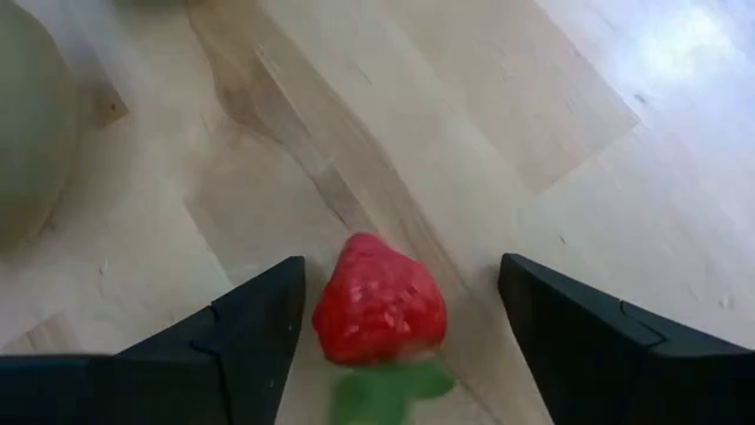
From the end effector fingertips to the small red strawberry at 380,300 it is 0.026m.
